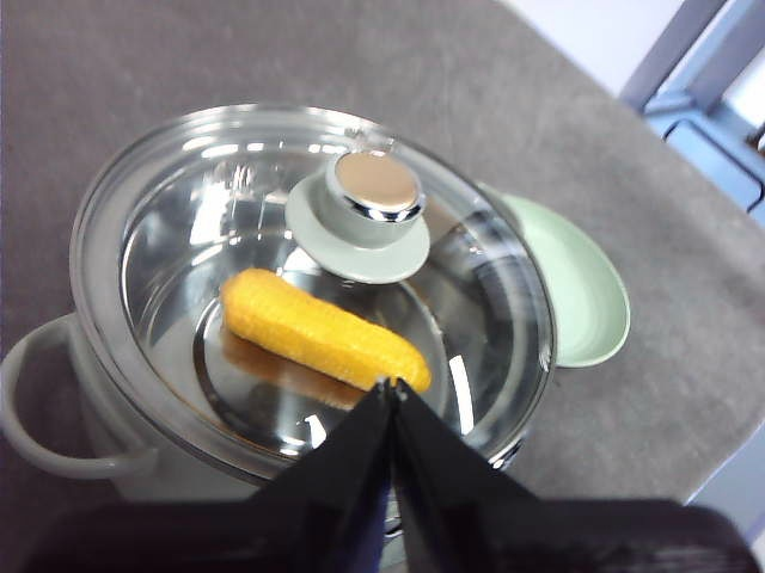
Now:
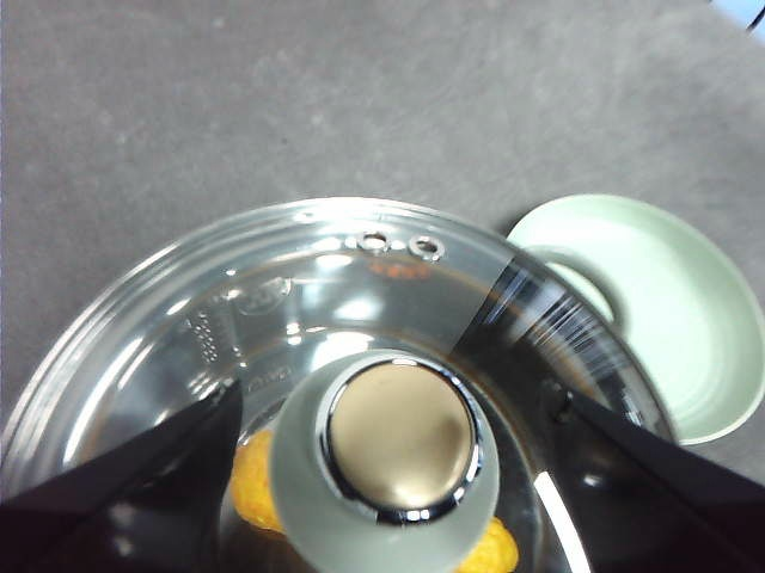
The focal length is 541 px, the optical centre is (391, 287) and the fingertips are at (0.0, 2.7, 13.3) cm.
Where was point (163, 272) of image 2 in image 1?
[208, 127]
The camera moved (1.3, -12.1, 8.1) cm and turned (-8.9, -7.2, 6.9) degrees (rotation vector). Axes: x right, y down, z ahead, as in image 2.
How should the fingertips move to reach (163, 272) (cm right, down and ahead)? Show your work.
Same point in image 1: (208, 127)
Lens distortion: small
Without the rotation = (208, 127) rotated by (8.9, 7.2, -6.9) degrees = (250, 59)
Shift in y = 59 - 272 = -213 px
Pixels from centre = 59 - 287 = -228 px
Depth = (focal length * move down - pixels from centre * move ahead) / shift = (541 * (-12.1) - (-228) * 8.1) / (-213) = (-6546.1 - (-1846.8)) / (-213) = -4699.3 / (-213) = 22.1 cm
Right of the camera = (x - centre x) * depth / focal length = (163 - 391) * 22.1 / 541 = -9.3 cm
Down from the camera = (y - centre y) * depth / focal length = (272 - 287) * 22.1 / 541 = -0.6 cm
From the fingertips = (right, down, depth) - fingertips = (-9.3, -0.6, 22.1) - (0.0, 2.7, 13.3) = (-9.3, -3.3, 8.8) cm
Between the fingers? no
